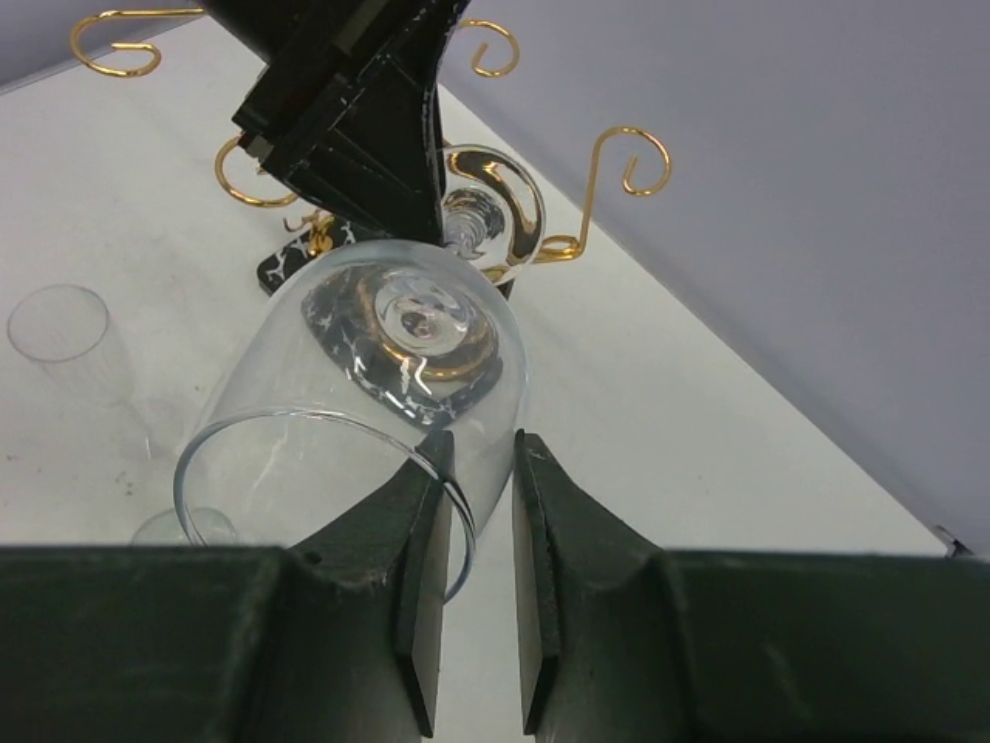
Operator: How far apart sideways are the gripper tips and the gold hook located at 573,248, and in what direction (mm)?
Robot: Right: 53 millimetres
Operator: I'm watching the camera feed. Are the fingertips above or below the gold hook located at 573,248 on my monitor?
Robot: Below
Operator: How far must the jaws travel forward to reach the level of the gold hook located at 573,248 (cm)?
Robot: ~22 centimetres
